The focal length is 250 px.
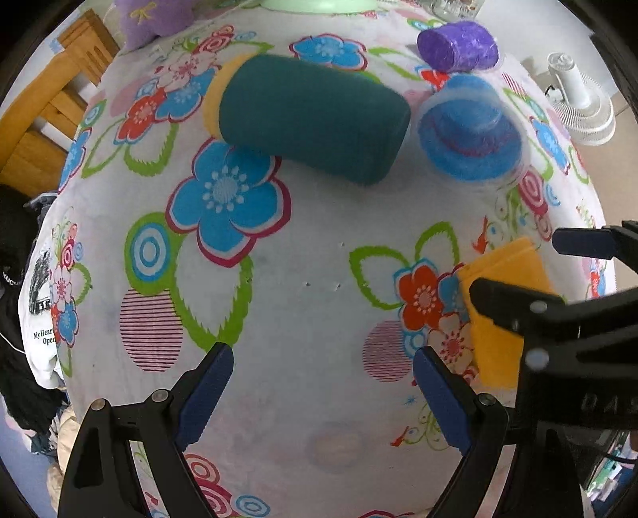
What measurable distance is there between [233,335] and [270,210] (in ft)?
0.26

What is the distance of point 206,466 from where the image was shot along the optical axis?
0.404 ft

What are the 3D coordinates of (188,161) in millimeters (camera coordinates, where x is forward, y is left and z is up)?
(144, 96, 84)

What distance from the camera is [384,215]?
0.477ft

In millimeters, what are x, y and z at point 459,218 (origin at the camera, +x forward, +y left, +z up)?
(148, -97, 41)

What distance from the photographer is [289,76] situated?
9.4cm

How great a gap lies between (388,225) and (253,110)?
0.10 m

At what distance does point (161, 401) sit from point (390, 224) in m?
0.15

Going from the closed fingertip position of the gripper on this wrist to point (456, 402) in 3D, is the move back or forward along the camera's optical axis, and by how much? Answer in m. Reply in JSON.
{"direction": "back", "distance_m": 0.063}

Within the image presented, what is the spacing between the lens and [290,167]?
5.76 inches

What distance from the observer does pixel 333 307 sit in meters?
0.14

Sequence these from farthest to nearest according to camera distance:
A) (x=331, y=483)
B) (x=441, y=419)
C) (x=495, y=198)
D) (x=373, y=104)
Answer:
1. (x=495, y=198)
2. (x=331, y=483)
3. (x=373, y=104)
4. (x=441, y=419)

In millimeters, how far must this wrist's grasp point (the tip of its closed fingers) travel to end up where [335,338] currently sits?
10

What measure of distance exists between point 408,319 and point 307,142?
11.4 cm

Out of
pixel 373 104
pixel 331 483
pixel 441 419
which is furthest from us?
pixel 331 483

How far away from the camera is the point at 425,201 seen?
5.82 inches

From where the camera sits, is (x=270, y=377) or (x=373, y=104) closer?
(x=373, y=104)

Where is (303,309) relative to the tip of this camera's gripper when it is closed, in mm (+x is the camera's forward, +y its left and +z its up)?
(7, 10, 17)

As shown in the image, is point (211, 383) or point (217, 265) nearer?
point (211, 383)

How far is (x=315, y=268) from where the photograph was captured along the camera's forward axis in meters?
0.14

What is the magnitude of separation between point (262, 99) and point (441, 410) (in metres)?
0.16

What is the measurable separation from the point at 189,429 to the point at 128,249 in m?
0.14

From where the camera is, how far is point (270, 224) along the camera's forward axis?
0.466ft

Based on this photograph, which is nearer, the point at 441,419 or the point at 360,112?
the point at 441,419

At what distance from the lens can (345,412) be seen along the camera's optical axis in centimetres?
13.3

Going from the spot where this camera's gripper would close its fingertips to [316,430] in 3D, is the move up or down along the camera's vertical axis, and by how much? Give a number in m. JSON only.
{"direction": "down", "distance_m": 0.059}

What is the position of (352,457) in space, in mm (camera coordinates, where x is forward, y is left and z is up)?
(129, -21, -119)
